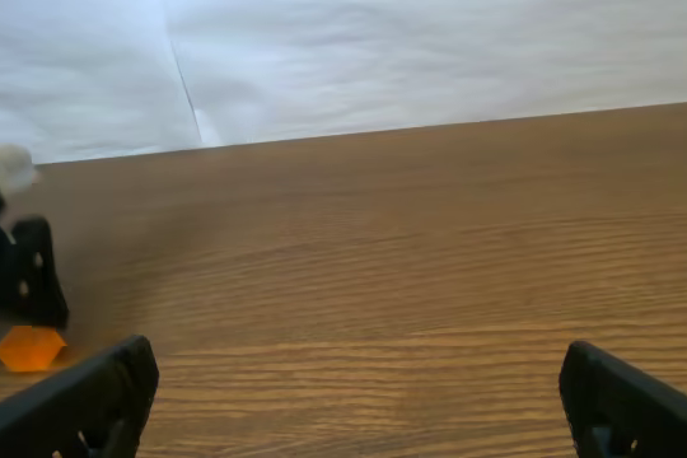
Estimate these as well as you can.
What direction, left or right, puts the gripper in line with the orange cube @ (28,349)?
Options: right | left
left
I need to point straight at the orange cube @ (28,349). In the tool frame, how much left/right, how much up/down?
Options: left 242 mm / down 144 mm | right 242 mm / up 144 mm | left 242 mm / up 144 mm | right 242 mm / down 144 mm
left 242 mm / down 144 mm
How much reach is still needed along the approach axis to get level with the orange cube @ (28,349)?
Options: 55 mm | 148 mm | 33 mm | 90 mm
148 mm
